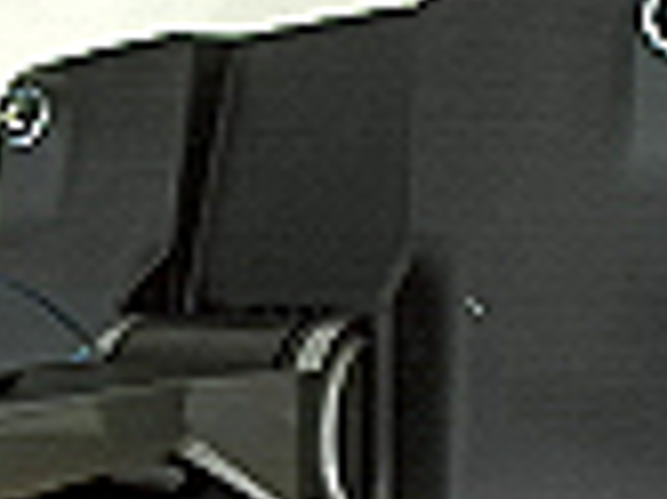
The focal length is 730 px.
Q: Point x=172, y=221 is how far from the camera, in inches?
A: 22.2 in
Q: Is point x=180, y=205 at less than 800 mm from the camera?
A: Yes
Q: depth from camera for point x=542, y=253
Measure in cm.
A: 43.0 cm
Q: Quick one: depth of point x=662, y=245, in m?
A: 0.405 m
